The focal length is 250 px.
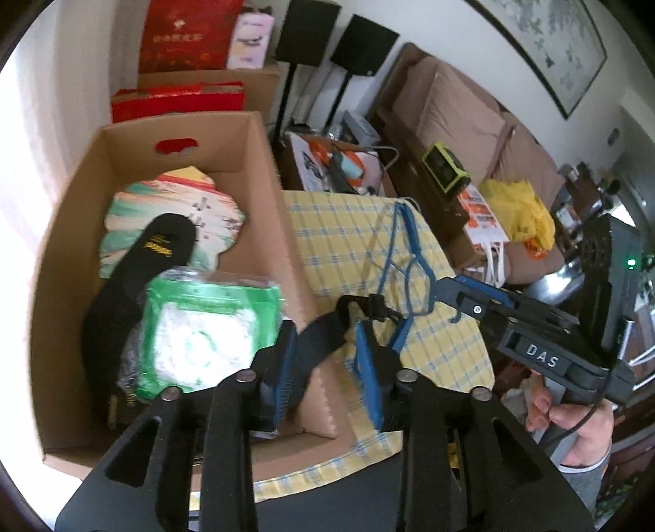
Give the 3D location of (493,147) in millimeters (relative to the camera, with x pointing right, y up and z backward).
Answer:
(832, 581, -956)

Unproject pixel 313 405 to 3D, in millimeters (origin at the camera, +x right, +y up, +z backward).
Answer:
(-9, -100, -158)

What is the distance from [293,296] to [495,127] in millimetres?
1322

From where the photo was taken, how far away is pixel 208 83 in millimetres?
430

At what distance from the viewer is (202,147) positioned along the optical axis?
1.010ft

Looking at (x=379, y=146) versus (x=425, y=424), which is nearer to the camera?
(x=425, y=424)

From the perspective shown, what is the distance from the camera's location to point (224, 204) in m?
0.31

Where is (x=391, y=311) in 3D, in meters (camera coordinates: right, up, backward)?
(0.087, -0.064, -0.325)

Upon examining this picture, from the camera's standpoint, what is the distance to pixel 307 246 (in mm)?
348

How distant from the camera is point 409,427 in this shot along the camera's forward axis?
0.179ft

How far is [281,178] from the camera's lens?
73.2 centimetres

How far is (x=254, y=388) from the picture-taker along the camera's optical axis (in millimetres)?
73

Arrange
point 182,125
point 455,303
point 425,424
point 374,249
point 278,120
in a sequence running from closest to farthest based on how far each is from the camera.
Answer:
point 425,424
point 455,303
point 182,125
point 374,249
point 278,120

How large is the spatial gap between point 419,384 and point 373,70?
101.1 cm

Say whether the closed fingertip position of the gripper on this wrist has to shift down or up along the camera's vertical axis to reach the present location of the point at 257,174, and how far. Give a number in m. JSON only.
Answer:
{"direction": "up", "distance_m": 0.138}

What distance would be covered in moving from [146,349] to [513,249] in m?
1.39

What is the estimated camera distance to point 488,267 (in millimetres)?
684

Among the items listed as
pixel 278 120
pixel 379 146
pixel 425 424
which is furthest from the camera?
pixel 379 146

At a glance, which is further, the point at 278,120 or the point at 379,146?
the point at 379,146

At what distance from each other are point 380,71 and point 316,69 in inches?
11.62

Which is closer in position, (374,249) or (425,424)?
(425,424)

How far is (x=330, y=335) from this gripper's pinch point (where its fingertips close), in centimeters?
3.7

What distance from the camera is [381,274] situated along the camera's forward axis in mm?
365

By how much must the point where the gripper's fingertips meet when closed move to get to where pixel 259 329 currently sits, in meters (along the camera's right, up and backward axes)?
(-0.057, -0.022, -0.077)

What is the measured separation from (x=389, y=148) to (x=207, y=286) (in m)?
0.87

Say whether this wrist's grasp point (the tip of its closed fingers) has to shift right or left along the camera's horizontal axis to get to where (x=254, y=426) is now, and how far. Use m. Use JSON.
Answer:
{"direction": "left", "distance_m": 0.023}

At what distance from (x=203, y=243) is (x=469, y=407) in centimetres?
29.8
